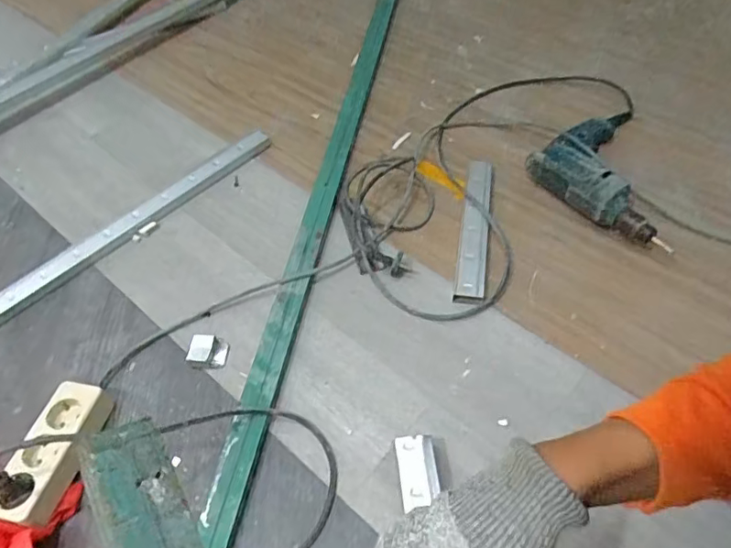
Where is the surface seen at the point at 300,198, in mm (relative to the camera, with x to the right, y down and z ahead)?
(-104, -121, 864)

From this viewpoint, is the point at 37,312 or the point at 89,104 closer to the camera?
the point at 37,312

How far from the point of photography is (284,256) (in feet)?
2.57

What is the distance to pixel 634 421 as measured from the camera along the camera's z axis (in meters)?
0.32

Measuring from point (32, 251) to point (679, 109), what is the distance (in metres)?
1.11

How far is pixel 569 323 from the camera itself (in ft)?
2.29

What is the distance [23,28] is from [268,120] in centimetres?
78.3

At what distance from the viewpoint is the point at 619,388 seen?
638mm

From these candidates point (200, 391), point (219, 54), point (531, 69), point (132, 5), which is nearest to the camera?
point (200, 391)

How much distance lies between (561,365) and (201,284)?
0.50 meters

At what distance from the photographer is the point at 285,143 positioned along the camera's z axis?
949 millimetres

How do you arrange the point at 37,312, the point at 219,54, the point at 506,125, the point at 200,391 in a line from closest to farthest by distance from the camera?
the point at 200,391 → the point at 37,312 → the point at 506,125 → the point at 219,54

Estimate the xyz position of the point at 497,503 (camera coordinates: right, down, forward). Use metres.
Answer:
(0.071, 0.122, 0.287)

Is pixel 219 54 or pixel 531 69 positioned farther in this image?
pixel 219 54

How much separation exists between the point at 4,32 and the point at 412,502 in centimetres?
145.7

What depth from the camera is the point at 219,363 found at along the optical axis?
692 mm

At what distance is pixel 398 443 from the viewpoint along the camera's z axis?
58.1 cm

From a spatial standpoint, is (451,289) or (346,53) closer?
(451,289)

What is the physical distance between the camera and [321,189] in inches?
33.97

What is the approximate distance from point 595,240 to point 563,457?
53.5cm

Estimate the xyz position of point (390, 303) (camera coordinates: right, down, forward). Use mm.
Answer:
(34, 40, 728)

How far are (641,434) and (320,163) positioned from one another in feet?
2.34

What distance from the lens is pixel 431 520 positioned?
0.30 m
